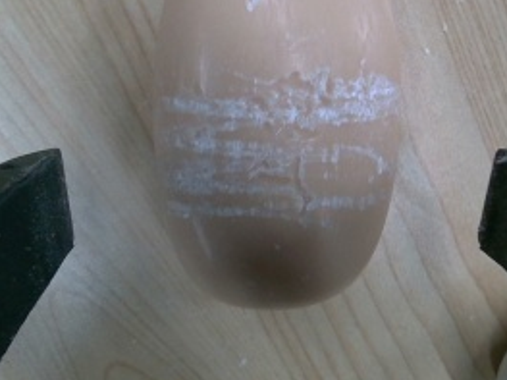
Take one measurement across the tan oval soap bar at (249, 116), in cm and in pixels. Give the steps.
True size: about 4.6 cm
Edges: (155, 116), (398, 116)
Size in pixels = 398 - 155 = 243 px
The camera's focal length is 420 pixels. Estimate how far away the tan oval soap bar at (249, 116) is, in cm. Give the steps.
Depth = focal length * true size / size in pixels = 420 * 4.6 / 243 = 8.0 cm
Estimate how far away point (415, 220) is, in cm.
12.6
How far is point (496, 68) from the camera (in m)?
0.12
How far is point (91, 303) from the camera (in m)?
0.12
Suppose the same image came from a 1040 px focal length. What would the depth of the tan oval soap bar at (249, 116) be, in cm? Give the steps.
Depth = focal length * true size / size in pixels = 1040 * 4.6 / 243 = 19.7 cm
